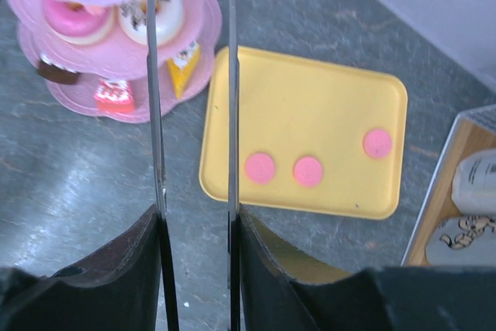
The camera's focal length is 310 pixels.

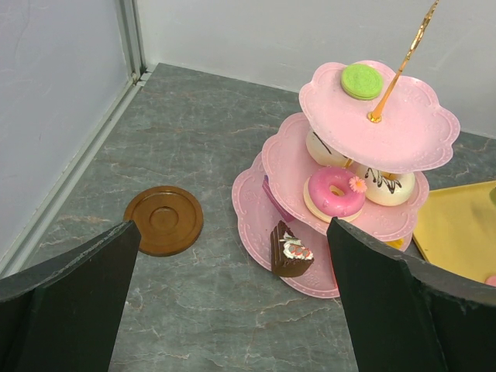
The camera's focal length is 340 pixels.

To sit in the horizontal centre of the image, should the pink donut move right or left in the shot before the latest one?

Right

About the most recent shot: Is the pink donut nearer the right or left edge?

Right

